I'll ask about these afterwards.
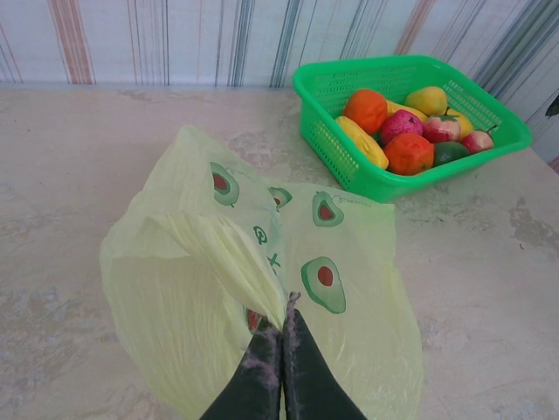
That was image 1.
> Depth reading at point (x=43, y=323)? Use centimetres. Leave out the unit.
31.9
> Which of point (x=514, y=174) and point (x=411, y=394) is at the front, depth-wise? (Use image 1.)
point (x=411, y=394)
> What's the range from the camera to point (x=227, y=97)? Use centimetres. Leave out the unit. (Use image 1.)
60.3
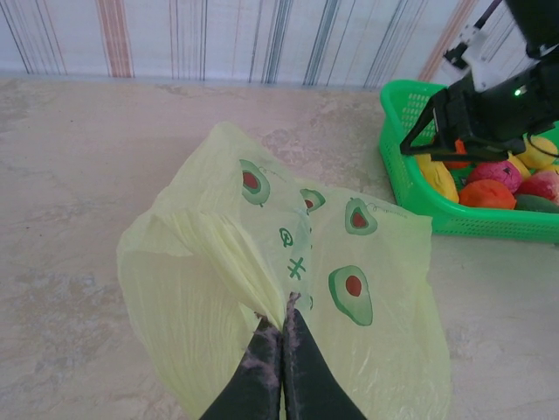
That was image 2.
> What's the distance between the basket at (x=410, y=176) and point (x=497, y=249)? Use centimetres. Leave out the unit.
19.5
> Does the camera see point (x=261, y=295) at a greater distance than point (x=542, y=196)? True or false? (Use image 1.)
False
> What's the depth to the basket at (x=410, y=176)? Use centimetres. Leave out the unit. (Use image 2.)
41.8
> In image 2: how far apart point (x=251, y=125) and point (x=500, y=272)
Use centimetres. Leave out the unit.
42.2
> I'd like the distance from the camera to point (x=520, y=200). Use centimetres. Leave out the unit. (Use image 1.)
59.9
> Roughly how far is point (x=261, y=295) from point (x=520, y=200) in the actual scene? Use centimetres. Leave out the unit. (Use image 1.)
66.4
